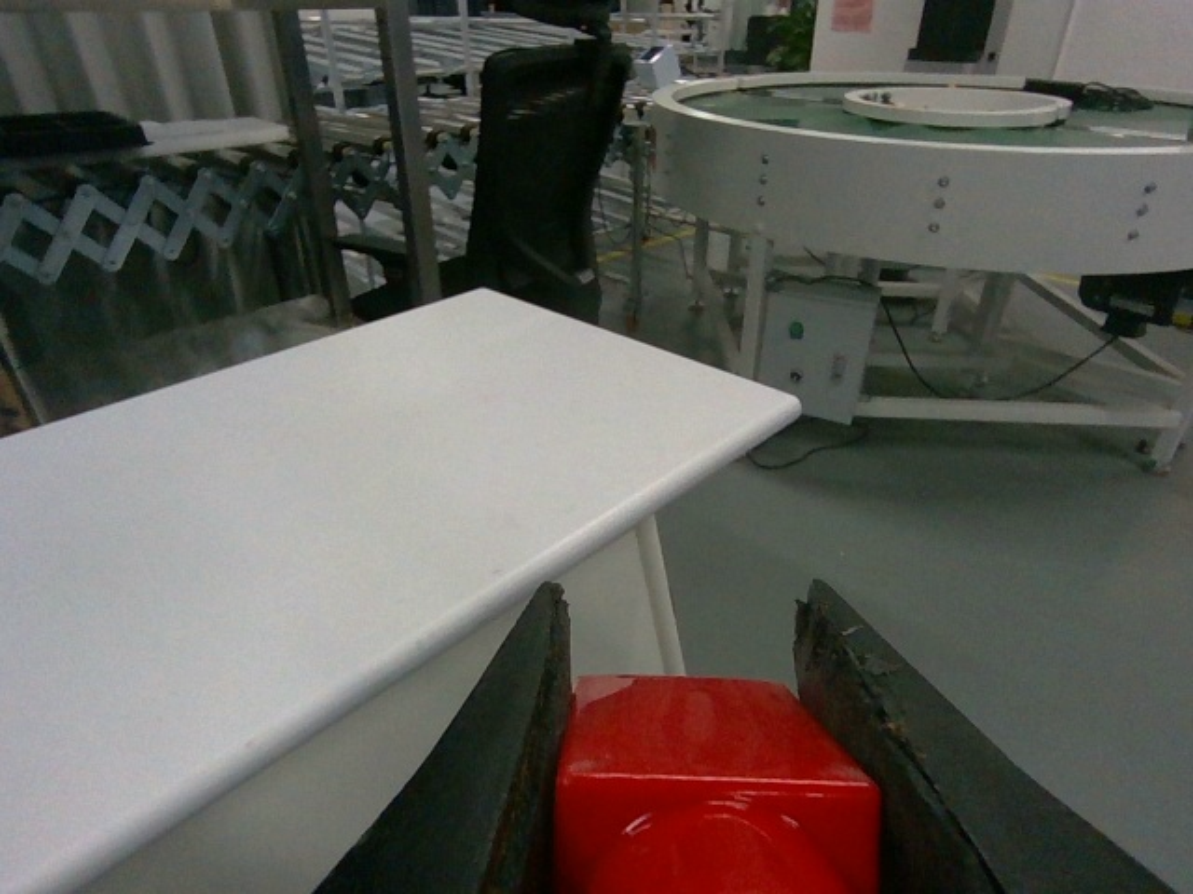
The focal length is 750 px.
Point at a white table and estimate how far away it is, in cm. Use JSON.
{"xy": [282, 541], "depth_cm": 54.7}
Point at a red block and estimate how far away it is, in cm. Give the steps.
Position in the image: (720, 783)
Endpoints: (556, 785), (875, 785)
Size in pixels = 875 - 556 = 319 px
Real size ~ 3.3 cm
Depth = focal length * real size / size in pixels = 750 * 3.3 / 319 = 7.8 cm
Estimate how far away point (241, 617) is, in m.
0.479
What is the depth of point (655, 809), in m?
0.071
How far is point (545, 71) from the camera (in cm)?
135.5
